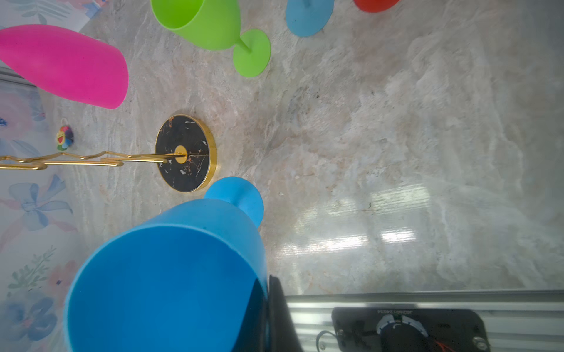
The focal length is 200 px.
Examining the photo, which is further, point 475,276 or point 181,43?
point 181,43

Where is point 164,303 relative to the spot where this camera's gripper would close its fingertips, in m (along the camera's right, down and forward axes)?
(-0.064, 0.021, 0.024)

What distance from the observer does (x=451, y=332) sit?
285mm

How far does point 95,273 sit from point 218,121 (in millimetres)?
344

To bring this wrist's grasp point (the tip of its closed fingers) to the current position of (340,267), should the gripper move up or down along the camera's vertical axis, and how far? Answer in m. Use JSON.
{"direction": "down", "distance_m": 0.095}

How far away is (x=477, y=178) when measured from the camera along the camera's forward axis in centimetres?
25.7

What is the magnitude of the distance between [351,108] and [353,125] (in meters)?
0.025

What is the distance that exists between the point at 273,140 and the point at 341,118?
0.119m

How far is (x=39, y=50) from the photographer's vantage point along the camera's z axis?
0.693 feet

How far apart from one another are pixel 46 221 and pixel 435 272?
101.0cm

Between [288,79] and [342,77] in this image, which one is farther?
[288,79]

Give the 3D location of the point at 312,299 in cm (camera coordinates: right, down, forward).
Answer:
(8.0, 21.1, 36.2)

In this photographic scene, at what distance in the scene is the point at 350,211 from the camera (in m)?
0.322

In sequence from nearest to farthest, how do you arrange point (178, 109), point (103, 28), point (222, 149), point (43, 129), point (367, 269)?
point (367, 269) → point (222, 149) → point (178, 109) → point (103, 28) → point (43, 129)

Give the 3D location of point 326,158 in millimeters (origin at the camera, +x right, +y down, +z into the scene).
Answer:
(95, -28, 327)

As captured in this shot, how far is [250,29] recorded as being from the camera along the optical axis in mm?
352

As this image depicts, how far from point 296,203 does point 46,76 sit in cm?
36.2

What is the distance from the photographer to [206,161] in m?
0.395

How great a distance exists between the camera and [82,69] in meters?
0.238

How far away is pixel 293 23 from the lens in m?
0.322

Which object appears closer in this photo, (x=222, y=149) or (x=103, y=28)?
(x=222, y=149)

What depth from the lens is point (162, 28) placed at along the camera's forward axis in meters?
0.428

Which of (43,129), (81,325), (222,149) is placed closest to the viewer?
(81,325)

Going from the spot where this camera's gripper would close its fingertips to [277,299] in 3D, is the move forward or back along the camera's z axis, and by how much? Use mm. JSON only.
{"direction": "back", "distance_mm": 18}

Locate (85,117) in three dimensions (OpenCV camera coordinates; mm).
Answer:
(-529, -158, 566)

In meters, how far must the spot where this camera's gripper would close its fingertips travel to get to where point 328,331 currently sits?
0.352

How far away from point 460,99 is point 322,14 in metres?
0.223
